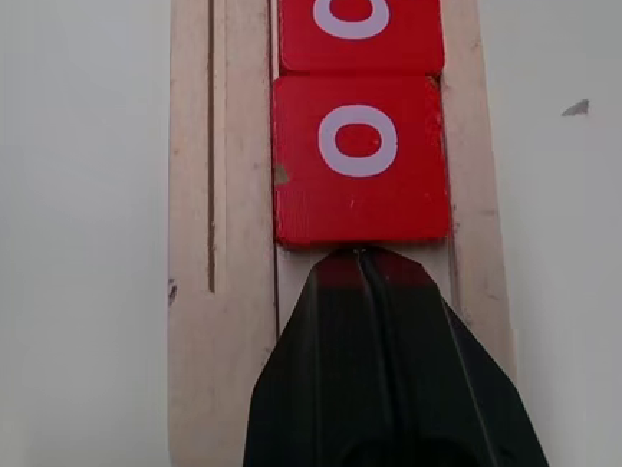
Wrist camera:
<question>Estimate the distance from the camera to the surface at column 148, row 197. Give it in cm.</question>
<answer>9.9 cm</answer>
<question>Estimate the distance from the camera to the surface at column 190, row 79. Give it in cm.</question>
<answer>9.6 cm</answer>
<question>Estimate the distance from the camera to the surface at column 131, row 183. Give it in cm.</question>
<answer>9.9 cm</answer>
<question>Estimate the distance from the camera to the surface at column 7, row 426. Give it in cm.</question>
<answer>9.2 cm</answer>
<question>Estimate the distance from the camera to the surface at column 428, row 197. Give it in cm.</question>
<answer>9.3 cm</answer>
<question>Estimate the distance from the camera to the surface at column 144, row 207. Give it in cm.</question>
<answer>9.8 cm</answer>
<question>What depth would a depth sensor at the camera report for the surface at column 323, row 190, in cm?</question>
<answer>9.1 cm</answer>
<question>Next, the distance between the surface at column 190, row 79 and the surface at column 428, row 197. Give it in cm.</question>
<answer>4.5 cm</answer>
